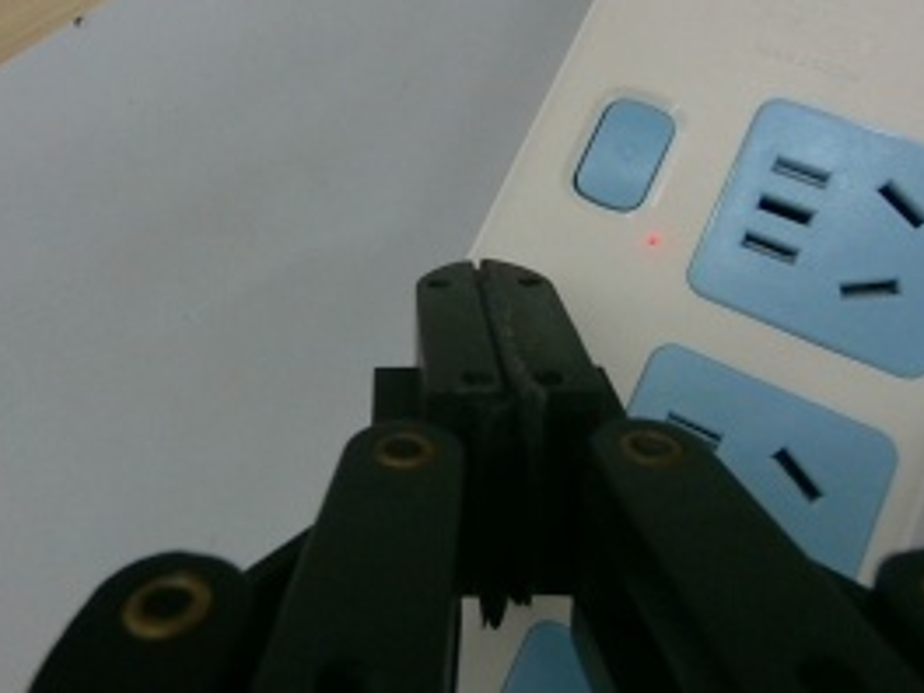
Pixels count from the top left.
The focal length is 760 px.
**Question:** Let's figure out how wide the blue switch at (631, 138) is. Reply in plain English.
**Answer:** The blue switch at (631, 138) has a width of 11 mm.

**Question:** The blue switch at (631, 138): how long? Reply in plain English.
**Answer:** Lengthwise, the blue switch at (631, 138) comes in at around 18 mm.

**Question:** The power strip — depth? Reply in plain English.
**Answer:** The power strip has a depth from the camera of 113 mm.

